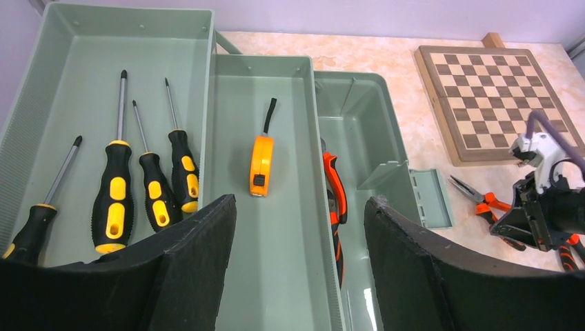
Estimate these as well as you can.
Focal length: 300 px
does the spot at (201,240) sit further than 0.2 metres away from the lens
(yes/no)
No.
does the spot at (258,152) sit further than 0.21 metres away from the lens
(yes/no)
Yes.
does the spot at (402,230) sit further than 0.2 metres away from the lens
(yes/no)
No.
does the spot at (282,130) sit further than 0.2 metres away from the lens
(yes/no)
Yes.
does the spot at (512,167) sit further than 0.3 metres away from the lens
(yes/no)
Yes.
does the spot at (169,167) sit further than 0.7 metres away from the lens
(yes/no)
No.
